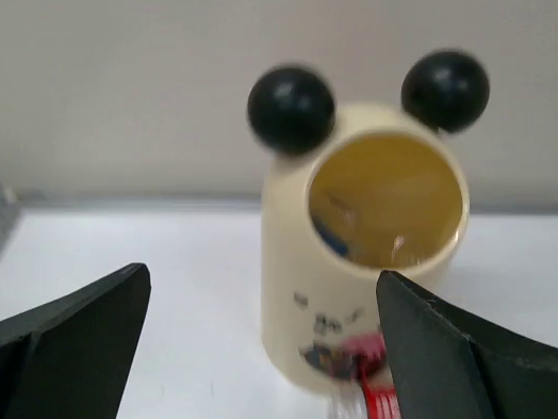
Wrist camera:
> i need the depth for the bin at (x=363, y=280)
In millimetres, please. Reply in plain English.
From the look of it, the bin at (x=363, y=280) is 346 millimetres from the camera.
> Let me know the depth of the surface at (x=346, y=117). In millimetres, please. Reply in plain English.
Along the camera's viewing axis, the surface at (x=346, y=117) is 352 millimetres out.
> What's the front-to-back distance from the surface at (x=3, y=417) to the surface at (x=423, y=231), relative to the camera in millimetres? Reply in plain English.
Measured from the camera, the surface at (x=423, y=231) sits behind the surface at (x=3, y=417) by 331 millimetres.
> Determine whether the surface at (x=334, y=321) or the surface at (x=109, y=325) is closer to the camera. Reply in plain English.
Between the surface at (x=109, y=325) and the surface at (x=334, y=321), the nearer to the camera turns out to be the surface at (x=109, y=325).
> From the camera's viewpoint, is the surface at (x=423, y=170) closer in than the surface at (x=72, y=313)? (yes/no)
No.
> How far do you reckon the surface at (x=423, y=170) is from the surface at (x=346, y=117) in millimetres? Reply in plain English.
Between the surface at (x=423, y=170) and the surface at (x=346, y=117), the distance is 89 millimetres.
